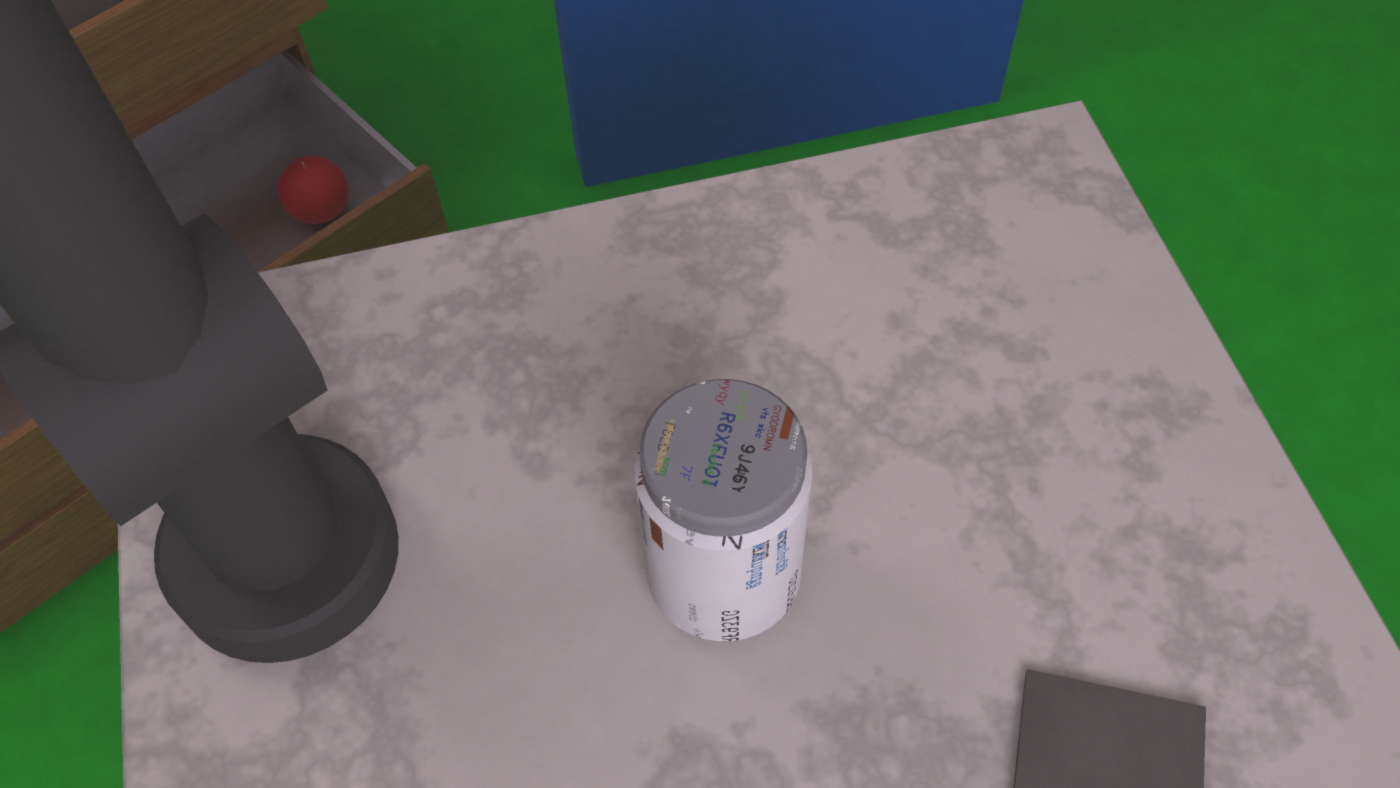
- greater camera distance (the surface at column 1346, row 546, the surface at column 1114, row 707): The surface at column 1346, row 546.
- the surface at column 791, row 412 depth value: 55.7 centimeters.
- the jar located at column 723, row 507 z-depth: 53.2 centimeters.
